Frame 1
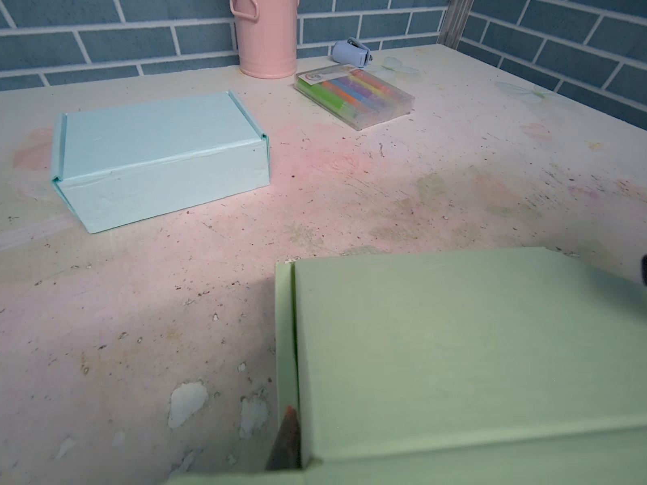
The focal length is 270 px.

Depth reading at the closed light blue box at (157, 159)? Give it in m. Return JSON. {"estimate_m": 0.201}
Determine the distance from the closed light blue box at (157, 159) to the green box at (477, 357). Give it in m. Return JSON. {"estimate_m": 0.226}
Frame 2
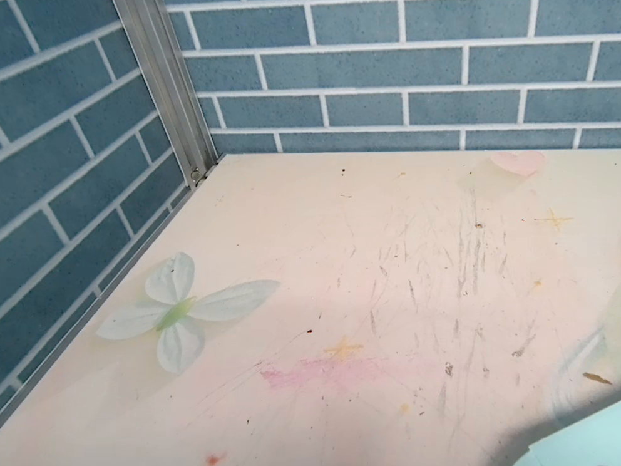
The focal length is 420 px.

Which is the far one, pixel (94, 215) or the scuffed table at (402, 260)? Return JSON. {"estimate": "pixel (94, 215)"}
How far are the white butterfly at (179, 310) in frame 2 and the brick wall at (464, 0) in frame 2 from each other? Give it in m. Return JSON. {"estimate_m": 0.353}
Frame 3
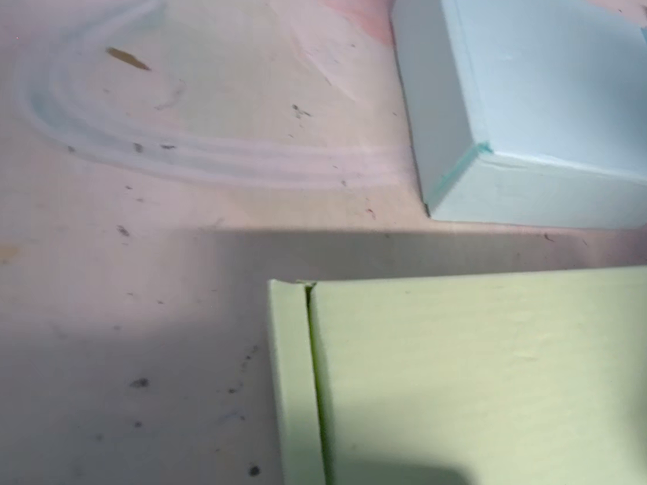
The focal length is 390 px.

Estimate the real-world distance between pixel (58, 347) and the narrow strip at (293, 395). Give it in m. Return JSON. {"estimate_m": 0.075}
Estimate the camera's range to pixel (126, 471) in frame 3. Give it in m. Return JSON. {"estimate_m": 0.112}
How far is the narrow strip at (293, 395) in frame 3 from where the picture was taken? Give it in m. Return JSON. {"estimate_m": 0.087}
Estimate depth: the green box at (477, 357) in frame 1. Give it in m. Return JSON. {"estimate_m": 0.088}
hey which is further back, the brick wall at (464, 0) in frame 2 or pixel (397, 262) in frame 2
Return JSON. {"estimate": "brick wall at (464, 0) in frame 2"}
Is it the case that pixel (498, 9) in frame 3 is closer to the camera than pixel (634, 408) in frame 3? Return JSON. {"estimate": false}
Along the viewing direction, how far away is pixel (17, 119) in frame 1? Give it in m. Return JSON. {"estimate_m": 0.308}
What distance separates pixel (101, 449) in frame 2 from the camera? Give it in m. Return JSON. {"estimate_m": 0.250}
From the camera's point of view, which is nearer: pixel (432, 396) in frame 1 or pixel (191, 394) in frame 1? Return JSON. {"estimate": "pixel (432, 396) in frame 1"}
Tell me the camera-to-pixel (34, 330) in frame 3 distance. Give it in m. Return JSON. {"estimate_m": 0.122}
